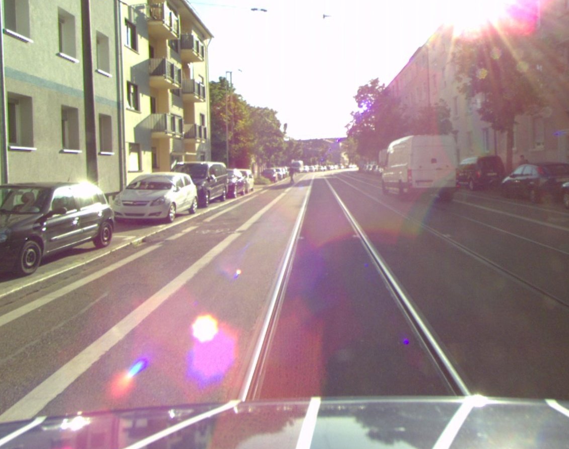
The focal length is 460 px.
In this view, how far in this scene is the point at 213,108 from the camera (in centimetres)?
4269

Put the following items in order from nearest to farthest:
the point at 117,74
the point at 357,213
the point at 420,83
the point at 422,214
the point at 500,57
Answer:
1. the point at 422,214
2. the point at 357,213
3. the point at 117,74
4. the point at 500,57
5. the point at 420,83

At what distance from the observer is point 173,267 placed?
8.64 m

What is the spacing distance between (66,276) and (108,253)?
69.2 inches

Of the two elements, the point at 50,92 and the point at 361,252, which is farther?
the point at 50,92

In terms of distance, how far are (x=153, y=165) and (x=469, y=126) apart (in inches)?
938

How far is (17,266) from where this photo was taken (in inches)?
291

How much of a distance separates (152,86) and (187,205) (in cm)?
1151

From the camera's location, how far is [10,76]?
1227 centimetres

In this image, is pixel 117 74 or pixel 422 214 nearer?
pixel 422 214

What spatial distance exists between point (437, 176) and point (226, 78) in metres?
37.6

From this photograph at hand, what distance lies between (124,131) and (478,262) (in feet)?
52.1

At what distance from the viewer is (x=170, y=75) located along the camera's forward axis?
2334 centimetres

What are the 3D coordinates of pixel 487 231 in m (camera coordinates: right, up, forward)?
(4.67, -0.15, 10.34)

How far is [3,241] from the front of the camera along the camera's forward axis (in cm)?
719

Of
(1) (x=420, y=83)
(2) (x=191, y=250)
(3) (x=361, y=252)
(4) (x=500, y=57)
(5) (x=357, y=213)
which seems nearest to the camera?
(3) (x=361, y=252)

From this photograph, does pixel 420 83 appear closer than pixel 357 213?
No

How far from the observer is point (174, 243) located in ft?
37.7

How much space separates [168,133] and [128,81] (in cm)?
349

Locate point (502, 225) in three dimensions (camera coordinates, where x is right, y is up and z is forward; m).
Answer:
(5.47, 0.00, 11.22)

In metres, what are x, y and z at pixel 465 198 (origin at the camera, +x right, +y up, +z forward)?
(7.75, 1.13, 19.07)

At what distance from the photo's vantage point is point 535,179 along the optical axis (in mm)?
16034

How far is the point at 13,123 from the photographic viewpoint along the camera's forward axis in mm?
13126
